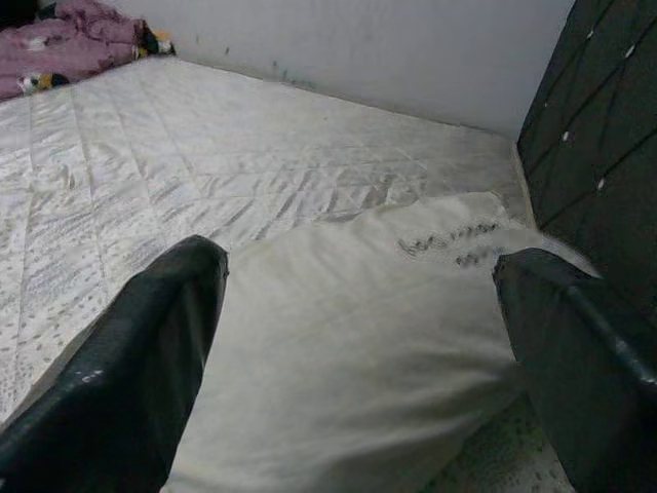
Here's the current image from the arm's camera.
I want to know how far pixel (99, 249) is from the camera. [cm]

65.1 cm

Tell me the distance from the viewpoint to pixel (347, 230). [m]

0.516 m

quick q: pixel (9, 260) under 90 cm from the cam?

yes

